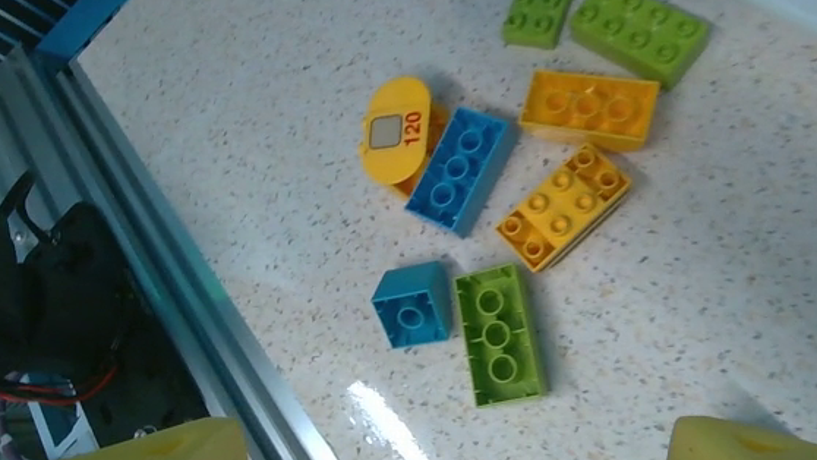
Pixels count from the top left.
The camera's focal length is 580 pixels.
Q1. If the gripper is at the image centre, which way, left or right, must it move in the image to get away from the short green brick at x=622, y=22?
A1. Left.

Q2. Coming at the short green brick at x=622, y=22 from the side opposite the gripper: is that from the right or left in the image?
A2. Right.

